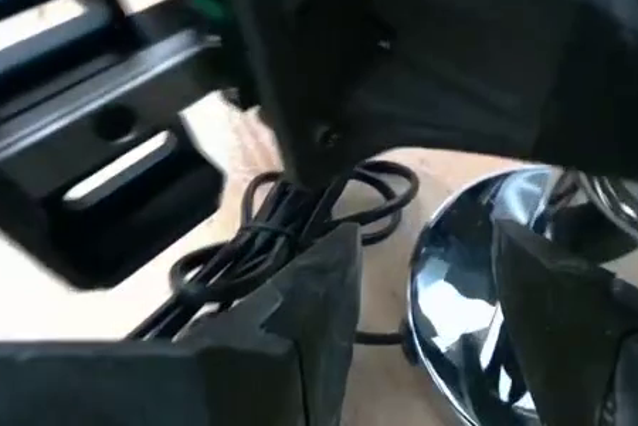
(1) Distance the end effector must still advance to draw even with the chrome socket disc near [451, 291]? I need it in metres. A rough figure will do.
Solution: 0.04
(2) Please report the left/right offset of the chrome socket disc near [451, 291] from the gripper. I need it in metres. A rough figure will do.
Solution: right: 0.01
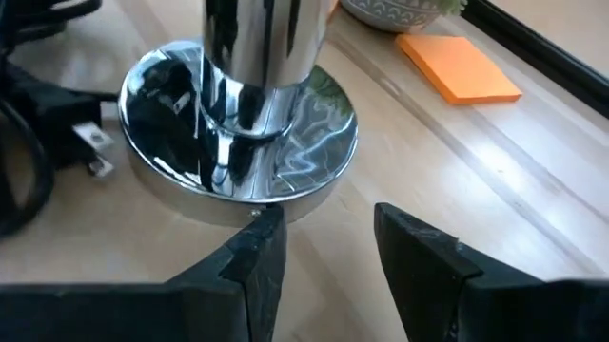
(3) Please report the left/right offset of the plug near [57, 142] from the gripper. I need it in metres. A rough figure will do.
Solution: left: 0.10
